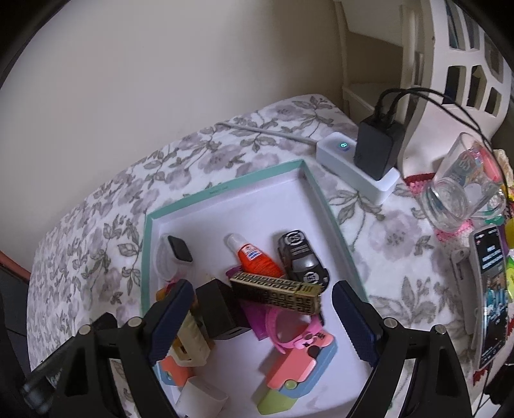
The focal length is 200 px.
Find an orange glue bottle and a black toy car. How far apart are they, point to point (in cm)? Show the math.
Orange glue bottle: at (254, 257), depth ≈ 19.1 cm
Black toy car: at (300, 257), depth ≈ 16.2 cm
Offset in the image plane ≈ 4.0 cm
Depth offset = 19.1 − 16.2 = 2.9 cm
Distance = √(offset in the image plane² + depth offset²) = √(4.0² + 2.9²) = 4.9 cm
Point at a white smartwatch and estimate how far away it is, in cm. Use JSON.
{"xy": [175, 251], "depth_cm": 20.4}
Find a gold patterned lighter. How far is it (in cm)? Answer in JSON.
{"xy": [279, 291], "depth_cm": 14.2}
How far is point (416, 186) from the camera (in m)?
0.215
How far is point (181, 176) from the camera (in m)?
0.316
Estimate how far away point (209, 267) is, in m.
0.219
